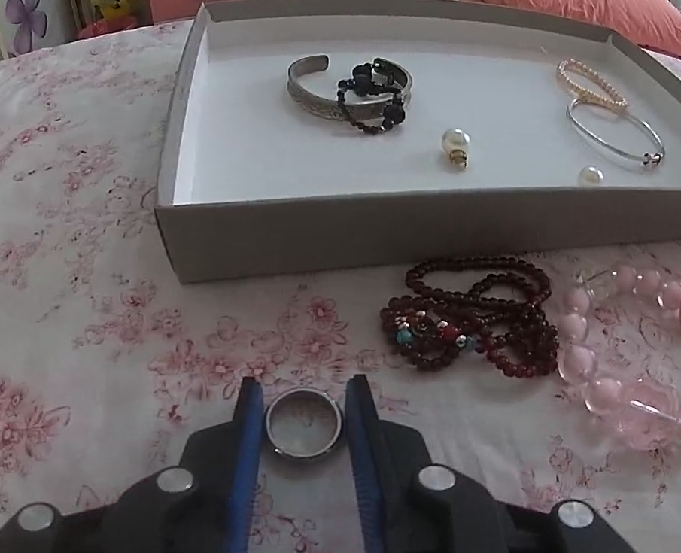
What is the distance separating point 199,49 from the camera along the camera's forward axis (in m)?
0.229

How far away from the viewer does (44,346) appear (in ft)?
0.428

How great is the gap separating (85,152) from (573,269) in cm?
22.8

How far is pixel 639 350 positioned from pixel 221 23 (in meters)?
0.289

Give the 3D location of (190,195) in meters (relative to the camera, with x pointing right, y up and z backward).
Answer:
(-0.058, 0.032, -0.171)

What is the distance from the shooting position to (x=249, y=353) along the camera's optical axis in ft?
0.446

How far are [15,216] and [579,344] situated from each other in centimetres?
23.5

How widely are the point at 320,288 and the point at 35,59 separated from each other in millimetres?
335

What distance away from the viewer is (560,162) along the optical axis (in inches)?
8.19

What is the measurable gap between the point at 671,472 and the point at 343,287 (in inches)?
5.14

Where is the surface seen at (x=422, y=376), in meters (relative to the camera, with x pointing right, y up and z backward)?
(0.025, -0.030, -0.134)

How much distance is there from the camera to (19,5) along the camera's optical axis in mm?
1134

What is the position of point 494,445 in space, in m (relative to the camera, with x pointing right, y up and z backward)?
(0.044, -0.047, -0.120)

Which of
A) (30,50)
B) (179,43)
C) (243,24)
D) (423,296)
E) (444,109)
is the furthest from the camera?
(30,50)

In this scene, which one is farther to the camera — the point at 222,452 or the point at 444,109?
the point at 444,109

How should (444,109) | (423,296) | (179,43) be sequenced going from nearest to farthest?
1. (423,296)
2. (444,109)
3. (179,43)

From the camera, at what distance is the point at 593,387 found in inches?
4.90

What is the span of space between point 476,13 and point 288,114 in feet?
0.583

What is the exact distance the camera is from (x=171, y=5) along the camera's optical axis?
1537 mm

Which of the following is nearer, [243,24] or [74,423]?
[74,423]

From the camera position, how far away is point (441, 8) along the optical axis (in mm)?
278

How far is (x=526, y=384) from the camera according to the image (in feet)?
0.437

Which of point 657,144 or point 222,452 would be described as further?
point 657,144
